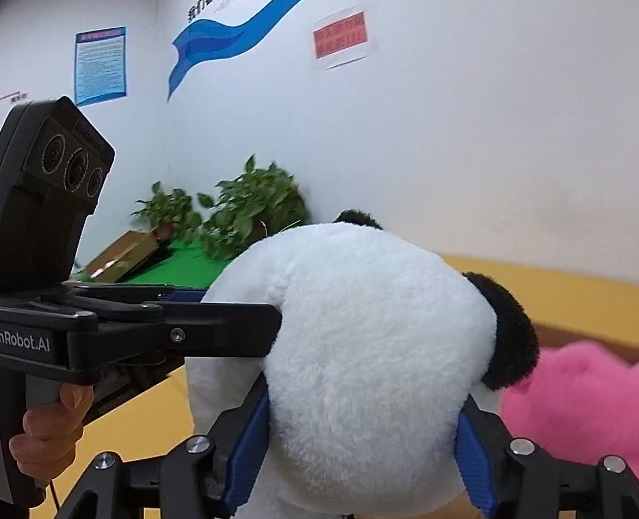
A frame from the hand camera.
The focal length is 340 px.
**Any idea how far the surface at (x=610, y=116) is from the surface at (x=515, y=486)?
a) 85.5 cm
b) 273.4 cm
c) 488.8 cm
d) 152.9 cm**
a) 85.5 cm

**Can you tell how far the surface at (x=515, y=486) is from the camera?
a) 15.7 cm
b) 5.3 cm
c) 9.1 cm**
b) 5.3 cm

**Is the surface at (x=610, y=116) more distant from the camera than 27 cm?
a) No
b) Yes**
b) Yes

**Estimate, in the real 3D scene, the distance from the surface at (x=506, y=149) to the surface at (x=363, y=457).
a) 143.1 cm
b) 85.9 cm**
b) 85.9 cm

